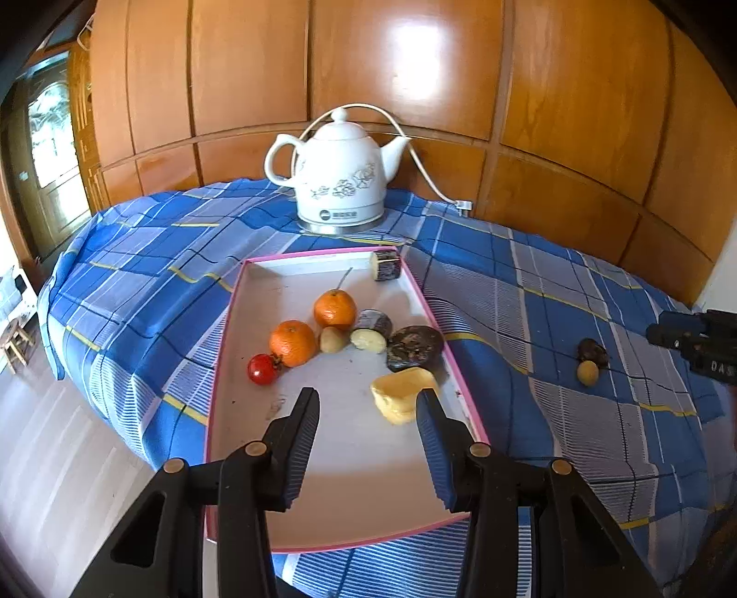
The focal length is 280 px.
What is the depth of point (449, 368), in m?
0.219
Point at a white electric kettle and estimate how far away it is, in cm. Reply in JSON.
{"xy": [341, 177], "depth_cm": 36.3}
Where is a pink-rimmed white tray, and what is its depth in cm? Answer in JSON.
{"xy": [367, 486], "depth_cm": 16.8}
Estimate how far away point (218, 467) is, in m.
0.070
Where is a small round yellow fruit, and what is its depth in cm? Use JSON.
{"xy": [587, 372], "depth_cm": 22.9}
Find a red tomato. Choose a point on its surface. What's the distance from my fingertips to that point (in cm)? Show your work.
Where the fingertips would meet: pixel (365, 394), depth ≈ 13.1 cm
Red tomato: pixel (262, 370), depth ≈ 21.1 cm
Forward = object depth - fingertip depth = 21.1 - 13.1 = 8.0 cm
Right of the fingertips ≈ -8.2 cm
Down from the fingertips ≈ 0.4 cm
Straight-line distance = √(forward² + right² + down²) = √(8.0² + (-8.2)² + 0.4²) = 11.5 cm
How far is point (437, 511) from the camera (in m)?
0.154
